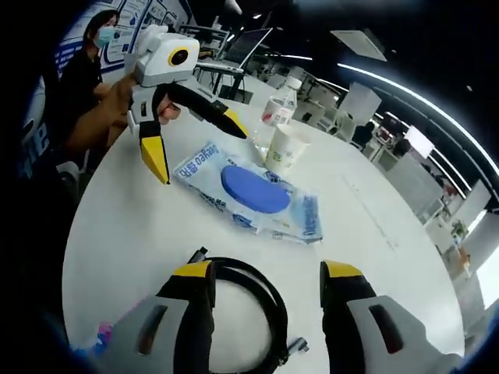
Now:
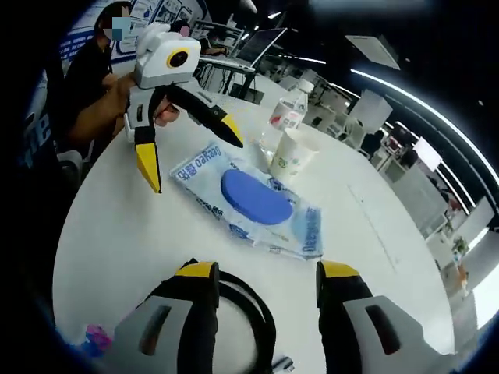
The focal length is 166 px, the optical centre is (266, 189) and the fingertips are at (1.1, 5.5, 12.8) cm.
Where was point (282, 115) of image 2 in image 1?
[273, 112]
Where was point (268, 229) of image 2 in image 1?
[269, 217]
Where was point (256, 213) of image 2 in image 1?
[256, 203]
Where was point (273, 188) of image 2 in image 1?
[270, 181]
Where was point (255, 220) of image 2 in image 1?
[256, 209]
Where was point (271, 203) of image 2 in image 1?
[270, 194]
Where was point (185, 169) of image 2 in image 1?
[186, 167]
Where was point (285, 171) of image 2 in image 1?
[280, 163]
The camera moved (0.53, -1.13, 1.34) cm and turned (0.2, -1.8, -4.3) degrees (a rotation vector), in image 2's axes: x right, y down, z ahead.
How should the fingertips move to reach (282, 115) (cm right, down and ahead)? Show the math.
Match in image 1: (273, 112)
Lens distortion: small
With the camera's turn undone = (273, 112) rotated by (-0.2, 1.8, 4.3) degrees = (284, 113)
Disparity in x = 284 - 282 = 2 px, too small to triangulate
Depth by eye ≈ 29.3 cm
Right of the camera ≈ 3.1 cm
Down from the camera ≈ -14.1 cm
Offset = (right, down, depth) - fingertips = (3.1, -14.1, 29.3) - (1.1, 5.5, 12.8) = (2.0, -19.6, 16.5) cm
Between the fingers? no
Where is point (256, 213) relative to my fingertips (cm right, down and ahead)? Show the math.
Match in image 1: (256, 203)
Lens distortion: small
With the camera's turn undone = (256, 203) rotated by (-0.2, 1.8, 4.3) degrees = (260, 203)
Disparity in y = 203 - 213 = -10 px
Pixels from centre = 203 - 189 = 14 px
Depth = (focal length × move down - pixels from centre × move ahead) / disparity = (166 × (-1.13) - 14 × 1.34) / (-10) = (-187.58 - 18.76) / (-10) = -206.34 / (-10) = 20.6 cm
Right of the camera = (x - centre x) × depth / focal length = (256 - 266) × 20.6 / 166 = -1.2 cm
Down from the camera = (y - centre y) × depth / focal length = (213 - 189) × 20.6 / 166 = 3.0 cm
Offset = (right, down, depth) - fingertips = (-1.2, 3.0, 20.6) - (1.1, 5.5, 12.8) = (-2.3, -2.5, 7.8) cm
Between the fingers? no
